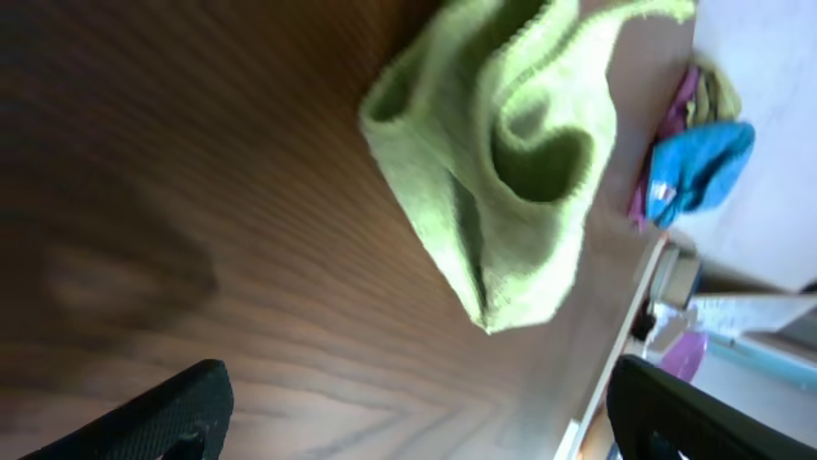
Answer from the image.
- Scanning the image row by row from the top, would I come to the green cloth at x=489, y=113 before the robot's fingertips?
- yes
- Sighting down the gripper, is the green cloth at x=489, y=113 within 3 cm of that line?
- no
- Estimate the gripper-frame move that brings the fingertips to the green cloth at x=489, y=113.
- right: 2.3 cm, up: 5.0 cm and forward: 5.0 cm
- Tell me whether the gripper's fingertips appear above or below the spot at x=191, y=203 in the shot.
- below
